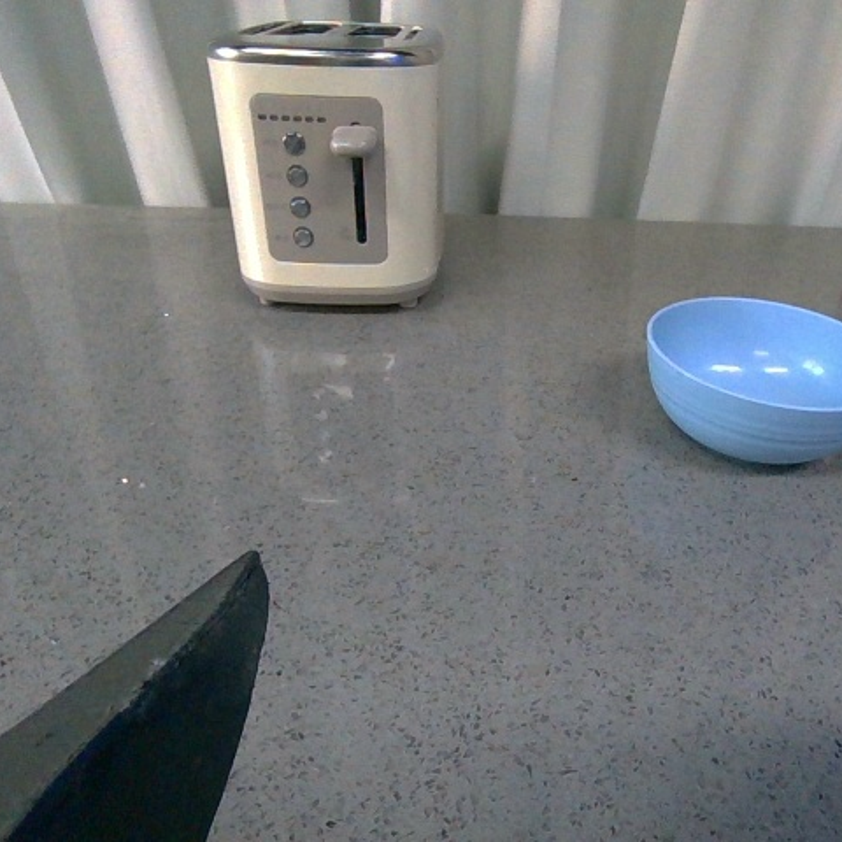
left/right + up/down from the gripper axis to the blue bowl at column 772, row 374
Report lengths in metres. 0.172 metres to the right, 0.120 metres down.
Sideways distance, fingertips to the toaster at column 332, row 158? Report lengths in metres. 0.110 metres to the left.
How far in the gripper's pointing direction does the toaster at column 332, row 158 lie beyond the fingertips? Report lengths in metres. 0.413 metres.
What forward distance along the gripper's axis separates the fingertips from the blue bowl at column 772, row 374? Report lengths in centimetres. 32.3 centimetres.
